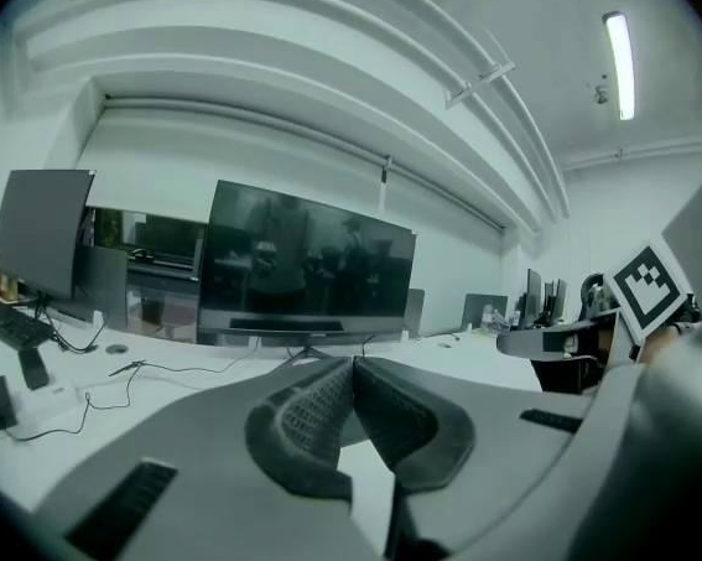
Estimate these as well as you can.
Estimate the camera's range to pixel 380,304. I need it in meters. Answer in JSON.
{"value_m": 0.615}
So how far away from us is pixel 412,202 in this picture in meters? Answer in JSON.
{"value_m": 1.233}
which is deeper pixel 500,151 or pixel 398,94
Answer in JSON.
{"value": "pixel 500,151"}
Pixel 412,202 is how far from pixel 213,260 in meters? Answer in JSON.
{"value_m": 1.250}
Do you think pixel 368,91 or pixel 419,285 is closer to the camera? Answer in JSON.
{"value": "pixel 368,91"}
